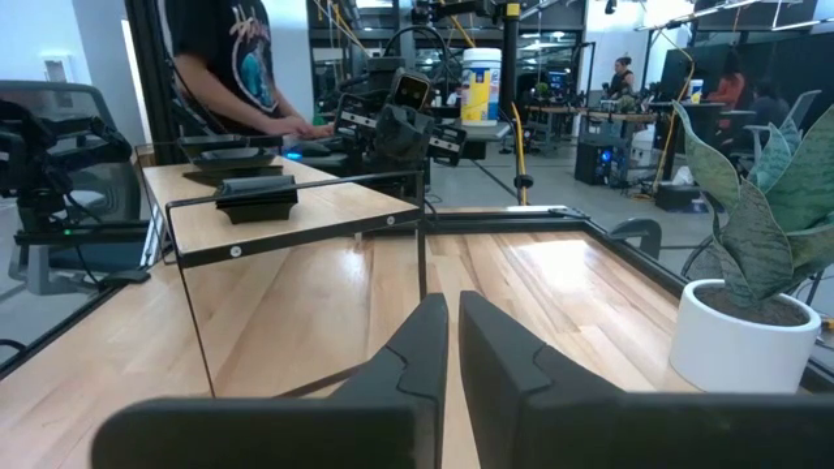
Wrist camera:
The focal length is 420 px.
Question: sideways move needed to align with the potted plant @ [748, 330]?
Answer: 25.4 centimetres to the right

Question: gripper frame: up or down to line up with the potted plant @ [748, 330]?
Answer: down

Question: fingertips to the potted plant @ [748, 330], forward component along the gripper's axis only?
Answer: 18.9 centimetres

